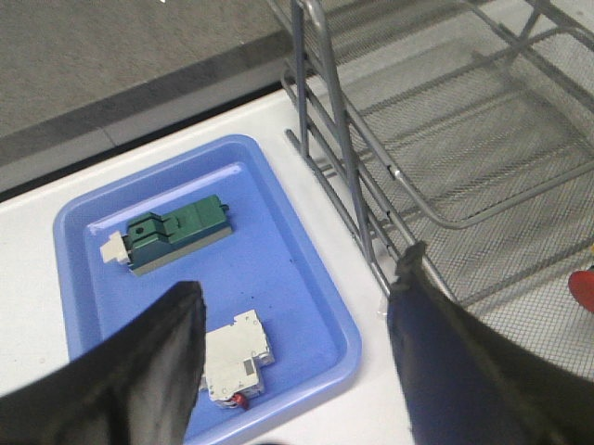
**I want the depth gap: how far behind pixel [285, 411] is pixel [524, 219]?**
approximately 88 millimeters

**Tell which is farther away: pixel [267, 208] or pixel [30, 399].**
pixel [267, 208]

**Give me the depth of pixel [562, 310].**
approximately 425 millimeters

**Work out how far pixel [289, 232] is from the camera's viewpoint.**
approximately 496 millimeters

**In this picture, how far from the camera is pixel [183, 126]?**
approximately 643 millimeters

